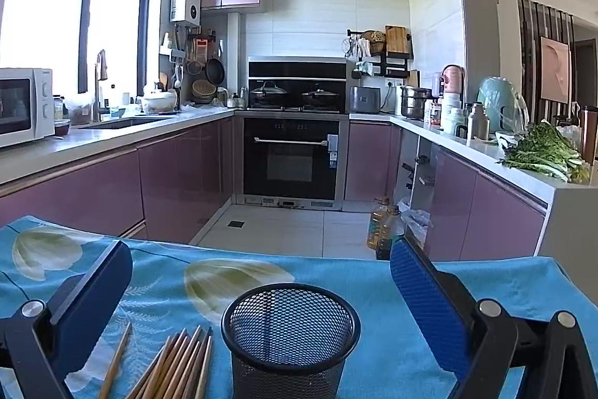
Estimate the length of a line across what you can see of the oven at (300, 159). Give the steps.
Actual size ≈ 85.8 cm
Endpoints: (236, 157), (345, 162)
Size in the image = √((345 - 236)² + (162 - 157)²) = 109 px
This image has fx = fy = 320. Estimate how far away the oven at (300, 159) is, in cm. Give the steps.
Depth = focal length · actual size / size in the image = 320 · 85.8 / 109 = 251.9 cm
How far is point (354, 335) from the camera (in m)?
0.165
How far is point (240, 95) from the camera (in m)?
2.927
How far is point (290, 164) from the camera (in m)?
2.499
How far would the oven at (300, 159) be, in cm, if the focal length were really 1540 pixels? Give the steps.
Depth = focal length · actual size / size in the image = 1540 · 85.8 / 109 = 1212.2 cm
